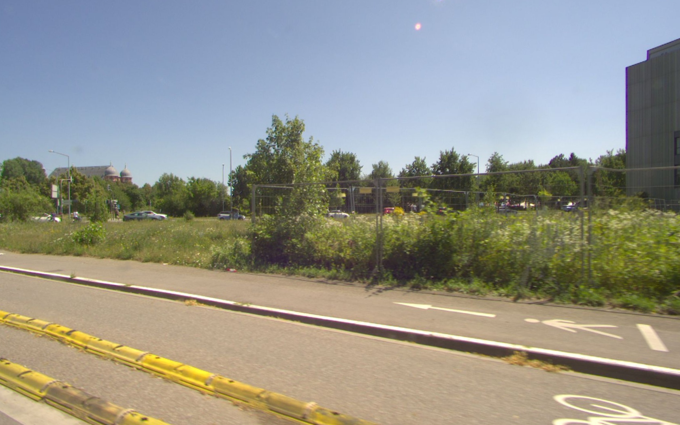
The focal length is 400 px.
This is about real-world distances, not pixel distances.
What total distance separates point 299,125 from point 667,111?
69250 millimetres

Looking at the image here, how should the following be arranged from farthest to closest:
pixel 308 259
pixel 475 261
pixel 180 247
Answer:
pixel 180 247, pixel 308 259, pixel 475 261

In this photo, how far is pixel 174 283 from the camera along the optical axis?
7.84 meters

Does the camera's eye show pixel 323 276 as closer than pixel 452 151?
Yes

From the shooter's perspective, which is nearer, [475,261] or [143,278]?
[475,261]

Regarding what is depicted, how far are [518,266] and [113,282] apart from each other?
25.7 feet

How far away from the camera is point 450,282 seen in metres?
7.47

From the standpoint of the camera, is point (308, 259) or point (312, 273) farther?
point (308, 259)

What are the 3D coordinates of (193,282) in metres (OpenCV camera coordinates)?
(-2.96, 1.35, 7.90)

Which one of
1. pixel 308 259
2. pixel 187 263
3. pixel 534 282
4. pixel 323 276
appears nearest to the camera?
pixel 534 282

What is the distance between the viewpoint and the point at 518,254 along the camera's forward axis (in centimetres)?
706

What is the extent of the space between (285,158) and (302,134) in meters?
1.48

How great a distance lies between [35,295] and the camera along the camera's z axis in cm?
704

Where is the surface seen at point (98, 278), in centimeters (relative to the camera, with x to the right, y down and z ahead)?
(-528, 138, 849)

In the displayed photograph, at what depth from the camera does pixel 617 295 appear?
239 inches

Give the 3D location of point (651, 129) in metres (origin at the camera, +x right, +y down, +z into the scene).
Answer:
(48.81, -12.49, 64.43)

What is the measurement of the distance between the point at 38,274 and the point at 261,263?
212 inches

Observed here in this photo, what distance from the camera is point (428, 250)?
7542 millimetres

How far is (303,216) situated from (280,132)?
859cm

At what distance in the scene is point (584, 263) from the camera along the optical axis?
6443mm

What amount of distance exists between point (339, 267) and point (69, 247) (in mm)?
10072

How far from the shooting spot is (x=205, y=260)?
9.94 m

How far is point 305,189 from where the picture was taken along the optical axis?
967 cm
